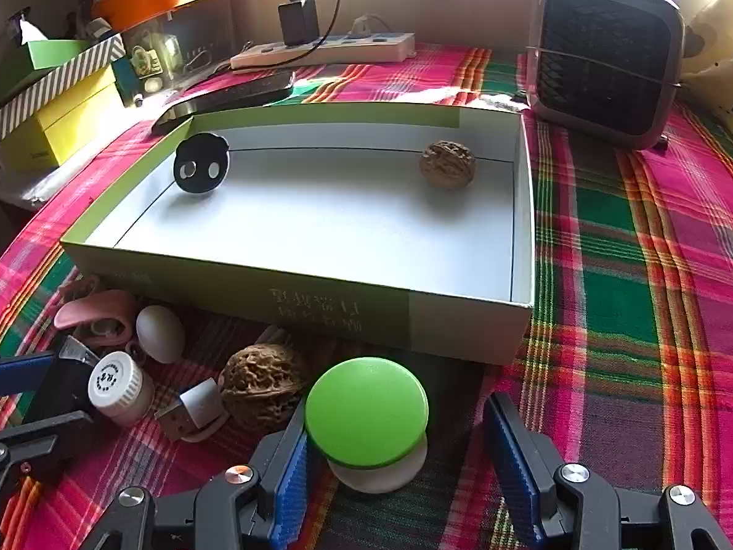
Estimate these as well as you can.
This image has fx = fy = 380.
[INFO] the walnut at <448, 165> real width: 2.9 cm.
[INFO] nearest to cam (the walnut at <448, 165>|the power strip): The walnut.
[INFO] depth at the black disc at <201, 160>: 21.0 cm.
